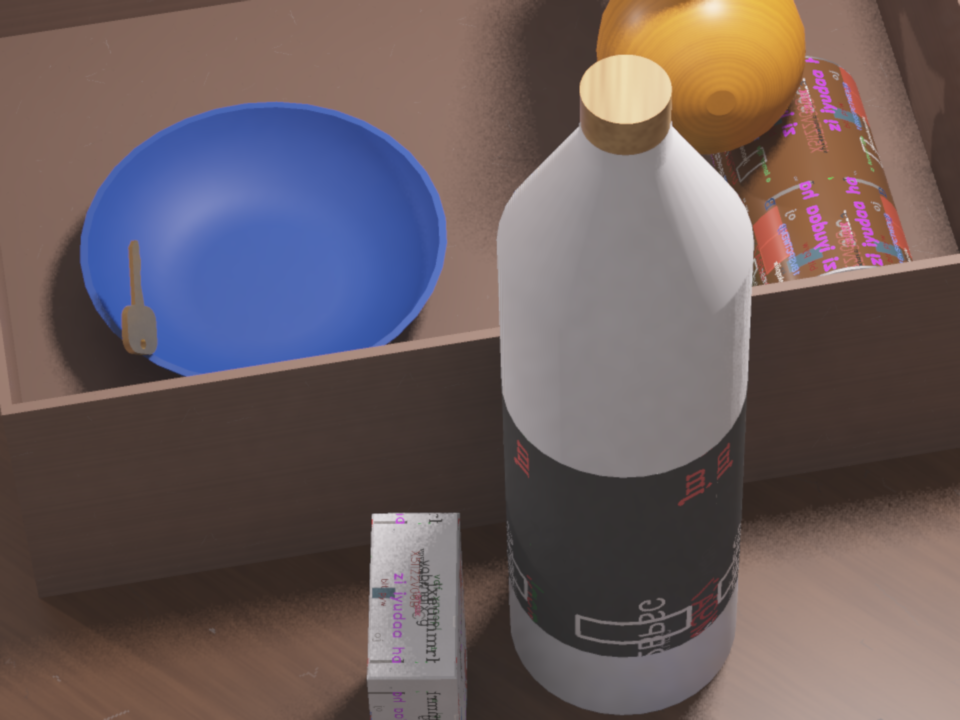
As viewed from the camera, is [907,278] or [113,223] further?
[113,223]

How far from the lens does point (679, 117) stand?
5.125ft

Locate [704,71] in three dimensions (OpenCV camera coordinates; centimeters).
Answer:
(8.8, -11.3, 155.1)

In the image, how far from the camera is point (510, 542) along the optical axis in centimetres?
148.2

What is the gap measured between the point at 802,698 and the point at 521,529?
5.58 inches

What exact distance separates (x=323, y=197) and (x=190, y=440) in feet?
0.661

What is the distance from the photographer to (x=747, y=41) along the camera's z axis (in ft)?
5.089

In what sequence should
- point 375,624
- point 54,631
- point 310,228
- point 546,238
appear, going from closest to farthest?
point 546,238 < point 375,624 < point 54,631 < point 310,228

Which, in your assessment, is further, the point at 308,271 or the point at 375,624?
the point at 308,271

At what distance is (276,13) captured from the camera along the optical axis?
173.7 centimetres

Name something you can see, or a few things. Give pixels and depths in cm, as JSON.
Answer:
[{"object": "box", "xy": [416, 618], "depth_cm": 142.5}, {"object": "key", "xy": [137, 313], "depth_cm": 157.6}]

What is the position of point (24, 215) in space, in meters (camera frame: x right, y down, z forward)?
(-0.192, -0.061, 1.671)

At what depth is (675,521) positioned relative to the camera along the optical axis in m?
1.420

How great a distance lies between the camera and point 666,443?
138.0 centimetres

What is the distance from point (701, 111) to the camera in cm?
156.0

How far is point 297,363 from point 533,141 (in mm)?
254

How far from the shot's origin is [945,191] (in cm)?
165.3

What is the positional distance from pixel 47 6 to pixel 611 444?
1.493 ft
